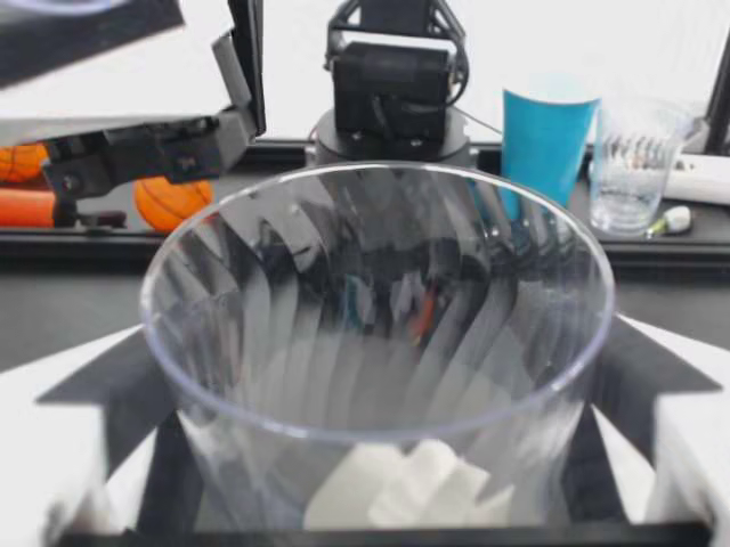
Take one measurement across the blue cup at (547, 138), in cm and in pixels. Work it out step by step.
True span ≈ 7.0 cm
Edges: (505, 127), (584, 149)
Span in the image = √((584 - 505)² + (149 - 127)²) = 82 px
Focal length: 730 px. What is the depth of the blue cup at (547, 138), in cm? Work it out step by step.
Distance from the camera = focal length · true span / span in the image = 730 · 7.0 / 82 = 62.3 cm
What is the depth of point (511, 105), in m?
0.608
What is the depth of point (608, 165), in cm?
61.2
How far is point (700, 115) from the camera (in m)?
0.718
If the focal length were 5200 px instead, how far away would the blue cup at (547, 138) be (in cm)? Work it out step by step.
Distance from the camera = focal length · true span / span in the image = 5200 · 7.0 / 82 = 443.9 cm
